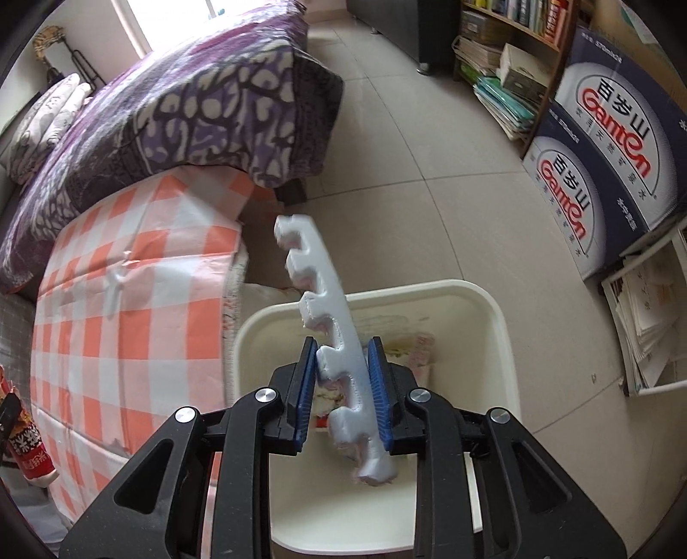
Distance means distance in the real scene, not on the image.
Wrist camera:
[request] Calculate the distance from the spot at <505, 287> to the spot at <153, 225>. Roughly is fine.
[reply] 613 millimetres
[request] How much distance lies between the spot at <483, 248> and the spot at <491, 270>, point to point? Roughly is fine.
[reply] 51 millimetres
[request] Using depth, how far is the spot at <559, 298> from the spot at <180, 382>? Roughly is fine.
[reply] 668 millimetres
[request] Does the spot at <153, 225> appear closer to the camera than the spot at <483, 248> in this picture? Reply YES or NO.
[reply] YES
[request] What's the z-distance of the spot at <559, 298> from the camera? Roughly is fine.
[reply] 436 millimetres
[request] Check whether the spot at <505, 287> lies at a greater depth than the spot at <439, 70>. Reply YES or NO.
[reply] NO
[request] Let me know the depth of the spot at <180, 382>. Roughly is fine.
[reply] 200 millimetres
